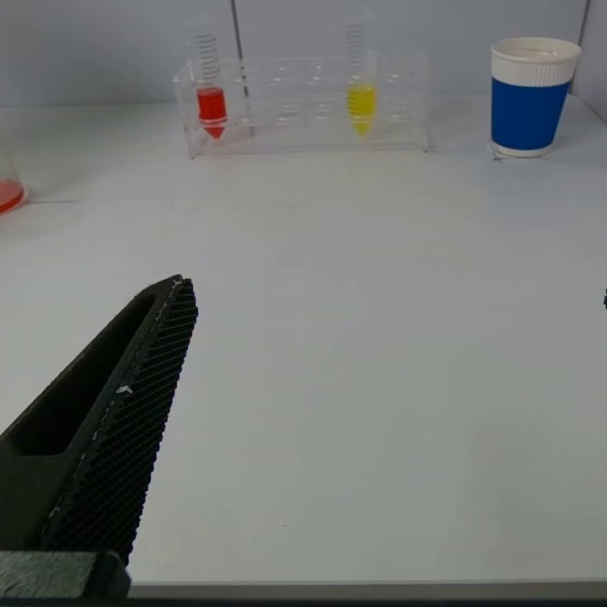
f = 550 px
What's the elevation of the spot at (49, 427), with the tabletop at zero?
Approx. 151 millimeters
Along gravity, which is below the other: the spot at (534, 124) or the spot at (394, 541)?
The spot at (394, 541)
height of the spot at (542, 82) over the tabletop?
Approx. 74 millimeters
